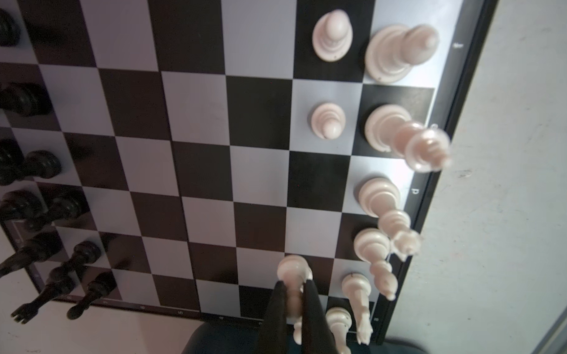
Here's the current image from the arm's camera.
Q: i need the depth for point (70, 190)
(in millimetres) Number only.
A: 135
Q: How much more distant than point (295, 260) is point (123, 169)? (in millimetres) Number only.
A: 21
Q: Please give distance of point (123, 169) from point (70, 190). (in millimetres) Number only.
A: 44
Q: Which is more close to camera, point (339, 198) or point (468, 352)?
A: point (339, 198)
